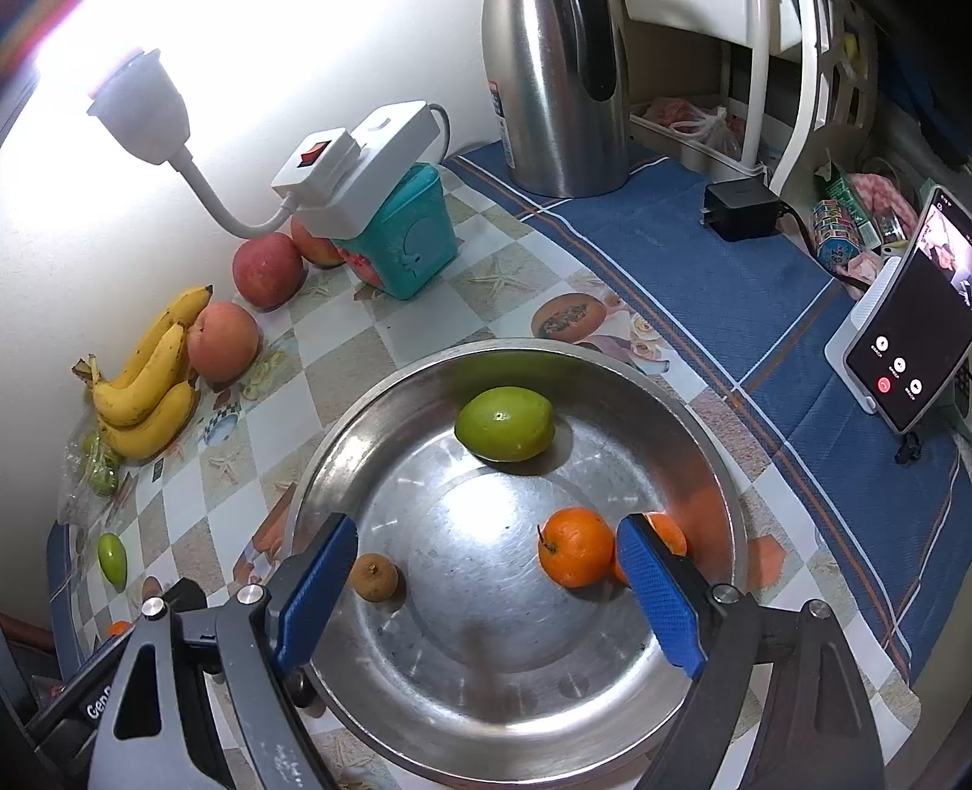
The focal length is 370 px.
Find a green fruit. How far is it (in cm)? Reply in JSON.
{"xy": [508, 423], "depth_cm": 18.2}
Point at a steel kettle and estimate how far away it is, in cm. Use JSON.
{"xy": [565, 108], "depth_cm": 22.7}
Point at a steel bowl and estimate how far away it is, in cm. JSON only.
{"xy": [491, 673], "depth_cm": 16.1}
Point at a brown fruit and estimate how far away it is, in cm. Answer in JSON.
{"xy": [372, 577], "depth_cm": 17.4}
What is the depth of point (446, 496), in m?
0.207
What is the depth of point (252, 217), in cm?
30.4
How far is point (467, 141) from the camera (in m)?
0.370
